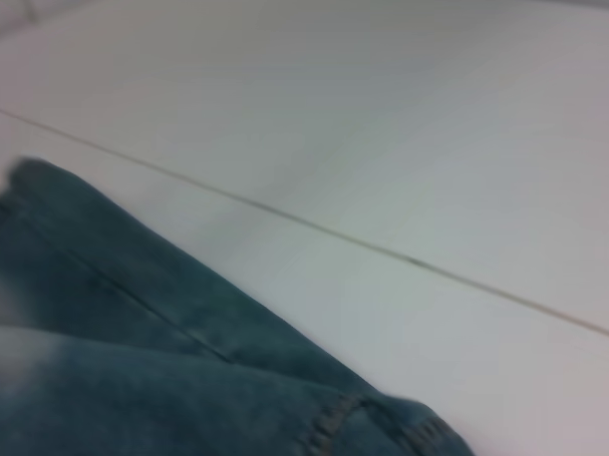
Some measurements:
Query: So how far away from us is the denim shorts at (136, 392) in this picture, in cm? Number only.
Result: 30.8
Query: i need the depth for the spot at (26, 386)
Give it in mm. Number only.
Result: 325
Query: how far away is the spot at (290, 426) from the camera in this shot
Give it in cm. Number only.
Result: 28.7
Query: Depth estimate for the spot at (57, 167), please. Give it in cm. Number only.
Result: 54.5
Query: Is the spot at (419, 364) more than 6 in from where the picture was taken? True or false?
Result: True
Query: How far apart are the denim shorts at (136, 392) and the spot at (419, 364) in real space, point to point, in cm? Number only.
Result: 16.6
